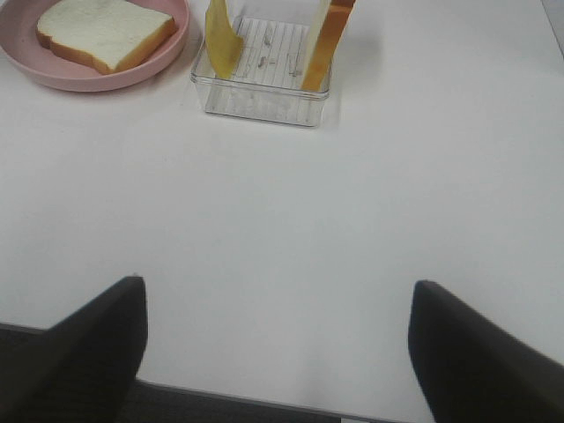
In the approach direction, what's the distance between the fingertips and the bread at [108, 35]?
15.7 in
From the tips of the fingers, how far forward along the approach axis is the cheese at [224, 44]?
15.6 in
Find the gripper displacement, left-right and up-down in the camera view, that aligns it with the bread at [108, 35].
left: 6.8 in, up: 2.5 in
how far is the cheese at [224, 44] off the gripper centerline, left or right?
left: 2.1 in
